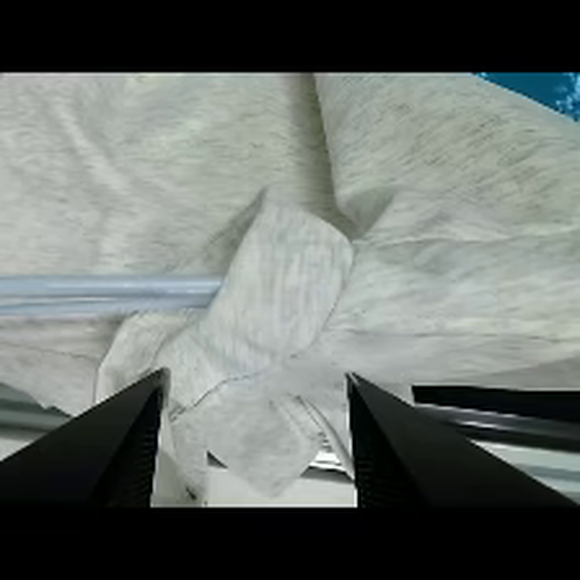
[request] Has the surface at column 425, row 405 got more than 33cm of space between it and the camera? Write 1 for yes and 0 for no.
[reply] 1
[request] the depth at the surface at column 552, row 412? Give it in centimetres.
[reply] Approximately 43.3cm
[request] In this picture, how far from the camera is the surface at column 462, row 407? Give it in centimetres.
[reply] Approximately 43.7cm
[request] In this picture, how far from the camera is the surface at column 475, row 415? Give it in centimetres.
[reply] Approximately 43.8cm
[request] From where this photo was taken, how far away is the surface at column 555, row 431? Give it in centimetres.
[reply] Approximately 43.8cm
